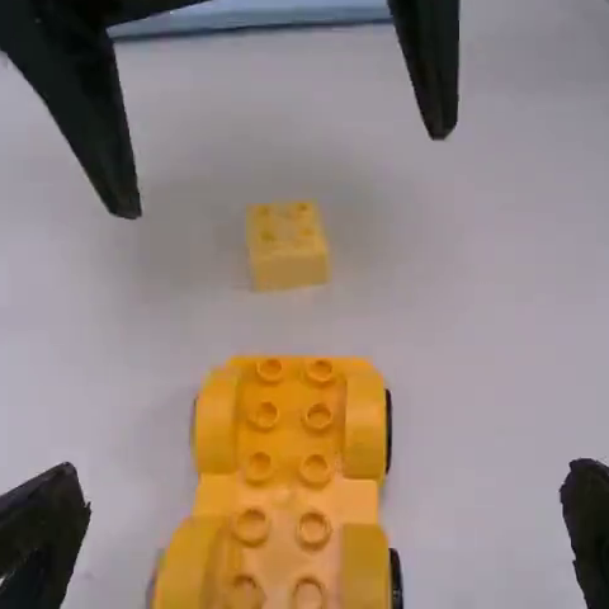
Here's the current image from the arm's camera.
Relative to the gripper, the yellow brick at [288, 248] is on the left.
